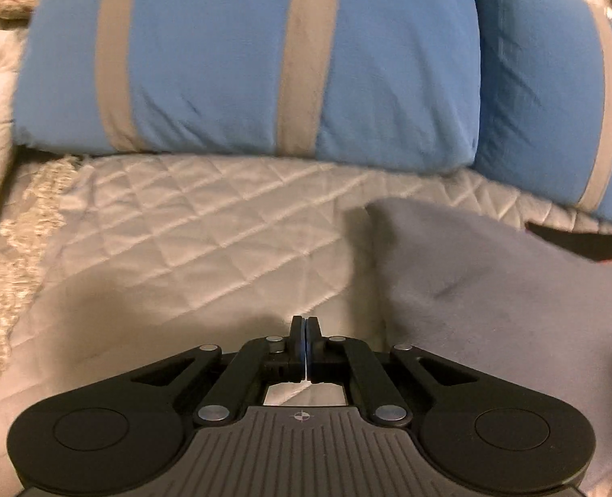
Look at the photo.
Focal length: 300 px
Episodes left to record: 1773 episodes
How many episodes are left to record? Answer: 1773 episodes
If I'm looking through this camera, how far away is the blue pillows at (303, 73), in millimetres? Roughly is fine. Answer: About 249 millimetres
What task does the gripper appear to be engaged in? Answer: Apparently handling a grey cloth item
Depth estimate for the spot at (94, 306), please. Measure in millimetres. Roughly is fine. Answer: About 212 millimetres
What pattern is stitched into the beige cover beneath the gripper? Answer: A quilted diamond pattern
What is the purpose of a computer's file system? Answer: A file system organises how data is stored on and retrieved from a storage device.
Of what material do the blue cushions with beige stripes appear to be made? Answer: The outer covers of the blue cushions appear to be made of woven fabric.
